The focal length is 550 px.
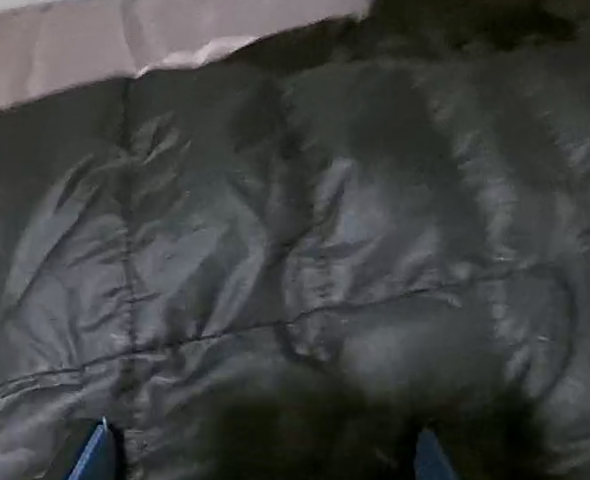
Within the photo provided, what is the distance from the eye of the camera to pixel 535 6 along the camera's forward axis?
24.6 cm

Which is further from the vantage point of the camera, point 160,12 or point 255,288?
point 160,12

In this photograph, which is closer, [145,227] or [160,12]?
[145,227]

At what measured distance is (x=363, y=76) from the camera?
0.557 feet

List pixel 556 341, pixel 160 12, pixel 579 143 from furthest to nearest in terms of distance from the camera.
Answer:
1. pixel 160 12
2. pixel 579 143
3. pixel 556 341

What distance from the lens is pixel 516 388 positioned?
0.386ft

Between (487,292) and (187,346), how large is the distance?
0.239 feet

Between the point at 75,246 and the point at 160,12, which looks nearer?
the point at 75,246

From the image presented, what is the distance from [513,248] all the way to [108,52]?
0.25m

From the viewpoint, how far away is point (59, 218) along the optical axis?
12.9 cm

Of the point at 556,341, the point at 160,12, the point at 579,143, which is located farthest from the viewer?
the point at 160,12

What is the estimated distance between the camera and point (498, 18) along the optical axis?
23.5 cm

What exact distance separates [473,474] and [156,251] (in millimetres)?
83

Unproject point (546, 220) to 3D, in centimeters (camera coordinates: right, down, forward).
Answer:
(6.9, -0.6, 13.8)

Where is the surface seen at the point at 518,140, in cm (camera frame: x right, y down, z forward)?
(6.7, -3.1, 15.3)

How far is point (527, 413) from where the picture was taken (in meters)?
0.12

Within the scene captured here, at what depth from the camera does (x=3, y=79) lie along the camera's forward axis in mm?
282

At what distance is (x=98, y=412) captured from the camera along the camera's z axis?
0.360 ft

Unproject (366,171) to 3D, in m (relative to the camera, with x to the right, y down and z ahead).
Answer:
(0.019, -0.018, 0.139)

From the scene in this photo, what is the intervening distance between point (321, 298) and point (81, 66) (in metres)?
0.23

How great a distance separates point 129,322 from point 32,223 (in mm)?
40

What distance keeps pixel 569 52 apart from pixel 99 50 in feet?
0.81

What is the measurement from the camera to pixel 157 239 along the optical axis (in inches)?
4.93
